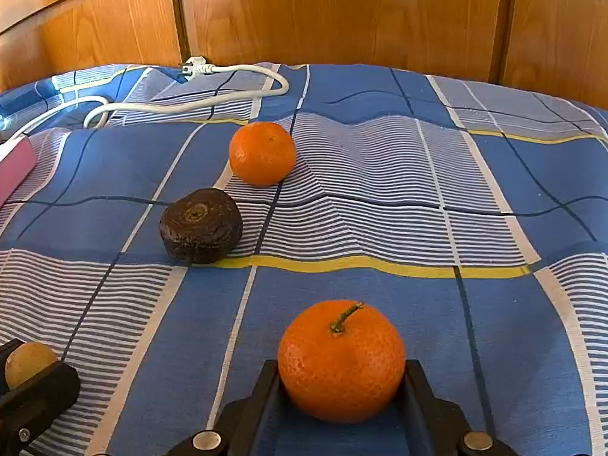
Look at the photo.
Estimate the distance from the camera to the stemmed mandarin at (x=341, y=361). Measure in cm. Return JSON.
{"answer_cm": 9.6}
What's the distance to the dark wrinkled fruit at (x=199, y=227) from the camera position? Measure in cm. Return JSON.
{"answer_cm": 15.3}
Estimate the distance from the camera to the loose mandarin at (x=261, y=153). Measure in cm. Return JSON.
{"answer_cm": 19.3}
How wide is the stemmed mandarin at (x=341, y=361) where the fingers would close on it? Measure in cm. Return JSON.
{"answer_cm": 3.7}
